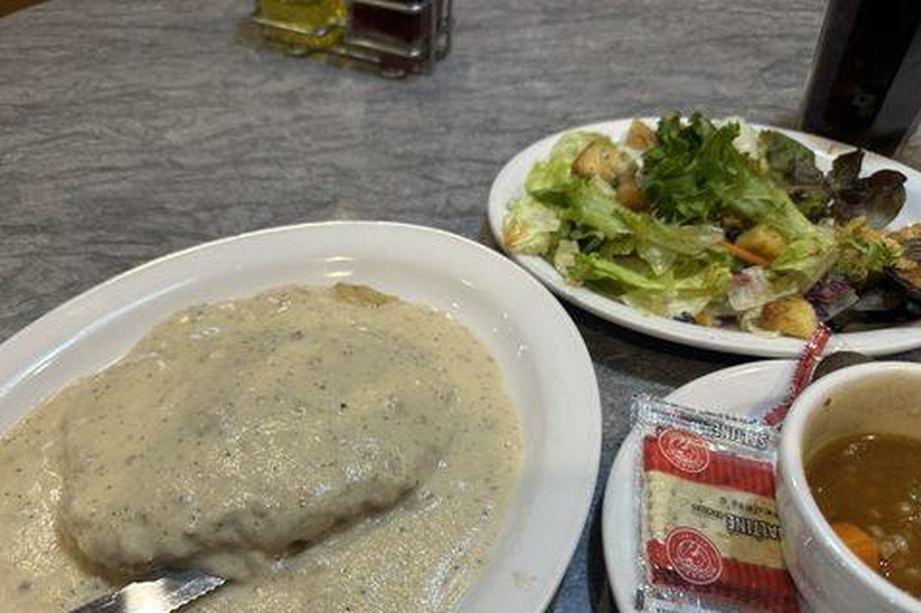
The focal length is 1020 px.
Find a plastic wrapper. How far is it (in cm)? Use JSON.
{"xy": [711, 523], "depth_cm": 33.2}
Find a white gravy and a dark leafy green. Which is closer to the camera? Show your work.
White gravy: at (245, 502), depth ≈ 32.4 cm
Dark leafy green: at (713, 180), depth ≈ 44.5 cm
Depths: 32.4 < 44.5
Closer: white gravy
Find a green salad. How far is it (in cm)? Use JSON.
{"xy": [723, 230], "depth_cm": 45.0}
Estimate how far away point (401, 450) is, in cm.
34.9
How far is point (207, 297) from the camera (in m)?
0.416
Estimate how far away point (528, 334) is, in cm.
39.2
